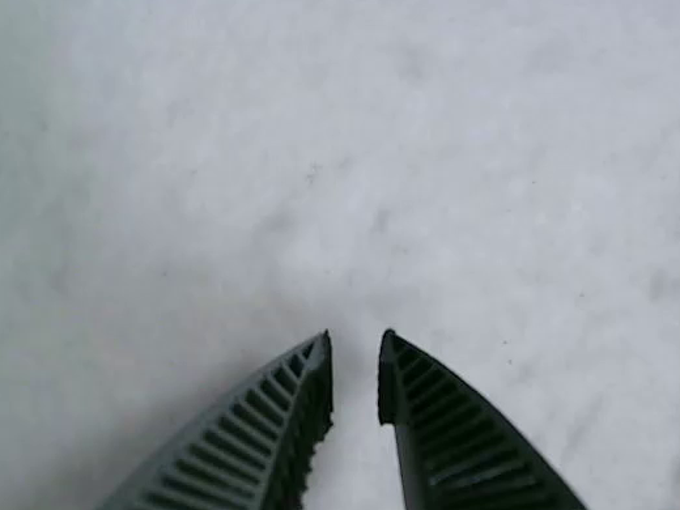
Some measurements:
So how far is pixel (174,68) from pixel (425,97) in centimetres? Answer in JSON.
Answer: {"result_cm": 6.5}
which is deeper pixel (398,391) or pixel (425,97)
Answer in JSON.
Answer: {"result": "pixel (425,97)"}
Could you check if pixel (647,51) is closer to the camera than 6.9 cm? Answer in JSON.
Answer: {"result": false}
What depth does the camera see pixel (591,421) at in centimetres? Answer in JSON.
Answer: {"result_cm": 13.9}
